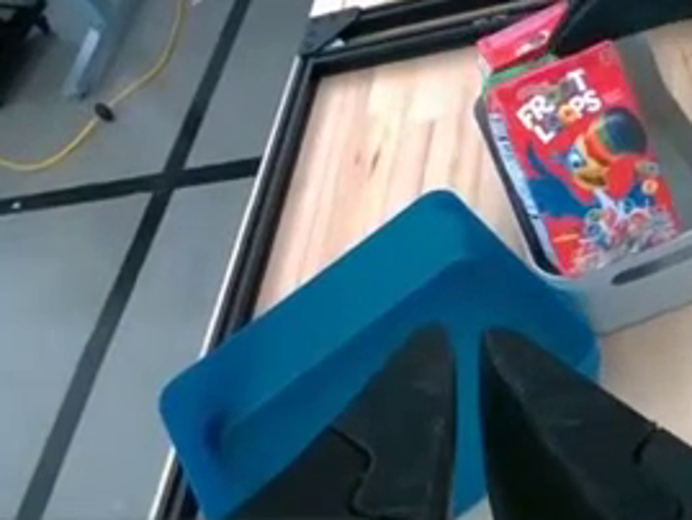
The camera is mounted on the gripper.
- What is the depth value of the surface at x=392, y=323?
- Depth: 0.63 metres.
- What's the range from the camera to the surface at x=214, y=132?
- 2.40 metres.
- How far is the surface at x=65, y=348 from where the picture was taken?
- 2.09 metres or so.
